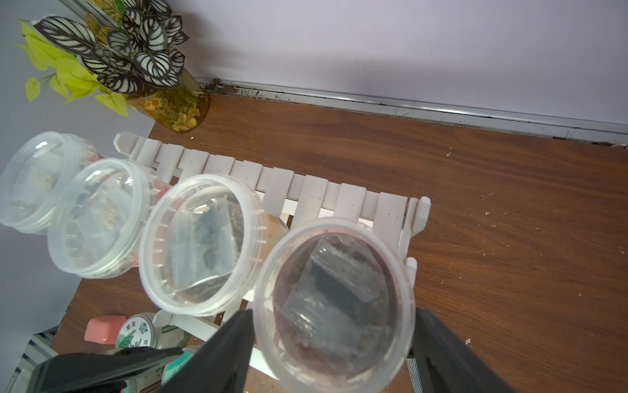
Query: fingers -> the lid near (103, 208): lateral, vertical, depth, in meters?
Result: left 0.142 meters; up 0.023 meters; forward 0.055 meters
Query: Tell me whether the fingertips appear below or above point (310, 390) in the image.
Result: above
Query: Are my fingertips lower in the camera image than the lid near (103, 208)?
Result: yes
